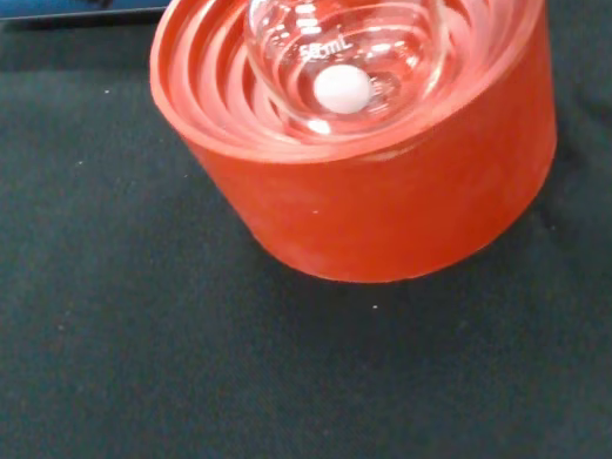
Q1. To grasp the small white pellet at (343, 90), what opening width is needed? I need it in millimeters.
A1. 13mm.

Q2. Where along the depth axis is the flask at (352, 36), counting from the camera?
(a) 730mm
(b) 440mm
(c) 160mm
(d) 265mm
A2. c

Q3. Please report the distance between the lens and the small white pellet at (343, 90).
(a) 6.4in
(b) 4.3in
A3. a

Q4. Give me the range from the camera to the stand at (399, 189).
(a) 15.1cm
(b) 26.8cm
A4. a

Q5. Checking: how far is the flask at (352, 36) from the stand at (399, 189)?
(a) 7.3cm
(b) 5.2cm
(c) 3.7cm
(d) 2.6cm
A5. c

